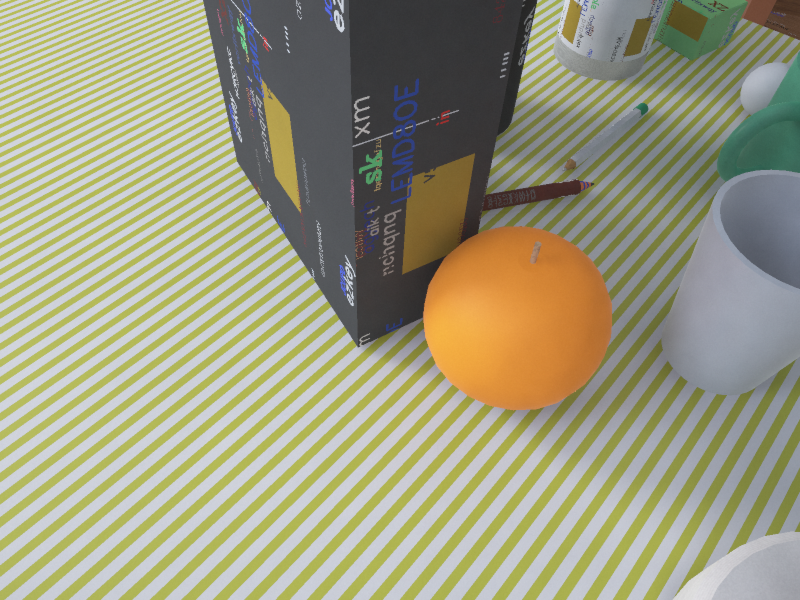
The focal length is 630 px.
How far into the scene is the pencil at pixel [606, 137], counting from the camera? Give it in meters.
0.409 m.
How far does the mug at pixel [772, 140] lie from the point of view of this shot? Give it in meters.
0.361 m.
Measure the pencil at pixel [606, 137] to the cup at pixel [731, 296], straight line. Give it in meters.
0.188 m.
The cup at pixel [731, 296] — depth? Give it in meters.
0.251 m.
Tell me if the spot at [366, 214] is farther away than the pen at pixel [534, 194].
No.
